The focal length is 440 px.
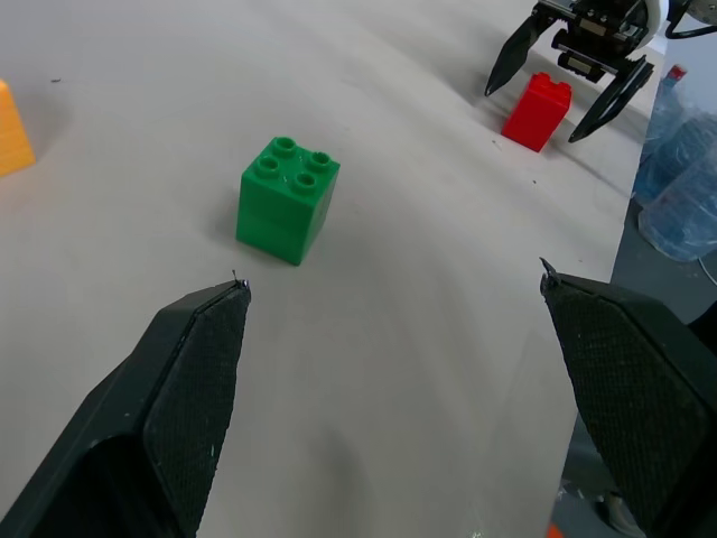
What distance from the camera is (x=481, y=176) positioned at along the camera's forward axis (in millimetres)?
281

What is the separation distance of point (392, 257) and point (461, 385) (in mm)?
68

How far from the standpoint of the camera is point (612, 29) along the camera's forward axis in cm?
30.4

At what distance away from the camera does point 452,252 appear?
0.755 feet

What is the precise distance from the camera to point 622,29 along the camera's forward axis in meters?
0.30

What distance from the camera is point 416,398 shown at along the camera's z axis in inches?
6.83

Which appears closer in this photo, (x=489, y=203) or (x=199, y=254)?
(x=199, y=254)

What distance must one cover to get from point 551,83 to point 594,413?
0.27 meters

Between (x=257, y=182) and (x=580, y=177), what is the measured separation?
254 millimetres

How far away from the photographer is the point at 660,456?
64 mm

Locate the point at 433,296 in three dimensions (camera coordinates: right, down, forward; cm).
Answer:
(3.5, 1.2, 20.9)

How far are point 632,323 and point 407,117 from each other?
25.4cm

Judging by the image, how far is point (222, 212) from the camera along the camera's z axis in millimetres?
202

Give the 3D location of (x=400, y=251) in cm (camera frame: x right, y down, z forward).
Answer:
(2.1, -1.0, 21.9)

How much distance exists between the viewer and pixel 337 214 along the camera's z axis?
221 millimetres

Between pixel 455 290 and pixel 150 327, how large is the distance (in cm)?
16.3

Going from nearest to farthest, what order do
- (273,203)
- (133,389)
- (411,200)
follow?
(133,389)
(273,203)
(411,200)

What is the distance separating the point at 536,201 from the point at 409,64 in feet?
0.50

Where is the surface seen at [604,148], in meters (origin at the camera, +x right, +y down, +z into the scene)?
(0.203, -0.102, 0.361)

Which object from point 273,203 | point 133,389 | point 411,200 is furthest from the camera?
point 411,200

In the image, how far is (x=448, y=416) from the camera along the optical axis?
0.17 m

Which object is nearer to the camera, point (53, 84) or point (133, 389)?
point (133, 389)

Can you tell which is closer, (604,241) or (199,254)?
(199,254)
